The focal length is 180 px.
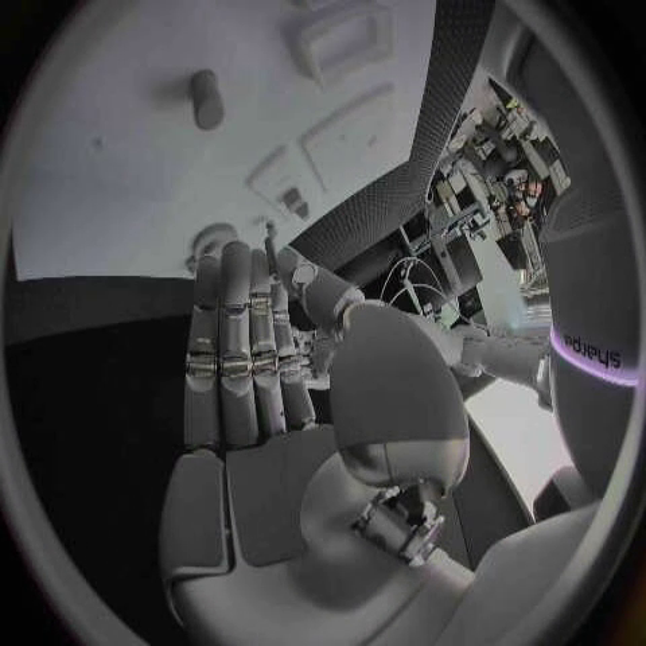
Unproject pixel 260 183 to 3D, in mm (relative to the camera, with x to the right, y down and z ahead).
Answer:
(-65, -125, 176)

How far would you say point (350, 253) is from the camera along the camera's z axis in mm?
661

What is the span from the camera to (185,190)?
0.123 metres

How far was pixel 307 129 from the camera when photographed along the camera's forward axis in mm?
142

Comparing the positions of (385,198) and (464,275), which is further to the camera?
(464,275)

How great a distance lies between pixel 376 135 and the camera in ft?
0.592

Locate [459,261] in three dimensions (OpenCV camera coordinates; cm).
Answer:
(107.8, -36.7, 109.9)

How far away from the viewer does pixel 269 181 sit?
0.594ft

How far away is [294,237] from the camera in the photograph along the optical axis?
12.90 inches

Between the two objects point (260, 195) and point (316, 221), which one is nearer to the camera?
point (260, 195)

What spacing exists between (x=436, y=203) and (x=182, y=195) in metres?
1.584

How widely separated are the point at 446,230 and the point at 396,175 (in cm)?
120.6

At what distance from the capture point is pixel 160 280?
0.195 m

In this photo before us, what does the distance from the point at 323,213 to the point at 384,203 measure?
195 millimetres

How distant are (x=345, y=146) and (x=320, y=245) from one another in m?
0.267

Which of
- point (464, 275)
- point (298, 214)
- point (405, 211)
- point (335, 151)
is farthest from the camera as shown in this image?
point (464, 275)

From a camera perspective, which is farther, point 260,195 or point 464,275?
point 464,275

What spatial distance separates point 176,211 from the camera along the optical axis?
0.443ft

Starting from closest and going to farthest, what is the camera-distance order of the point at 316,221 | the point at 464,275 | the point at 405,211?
the point at 316,221
the point at 405,211
the point at 464,275

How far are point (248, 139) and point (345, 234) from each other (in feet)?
1.227

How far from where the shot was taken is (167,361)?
0.895ft

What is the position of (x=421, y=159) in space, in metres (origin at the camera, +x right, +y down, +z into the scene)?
(0.211, -0.264, 0.274)

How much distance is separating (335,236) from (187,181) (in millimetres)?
370
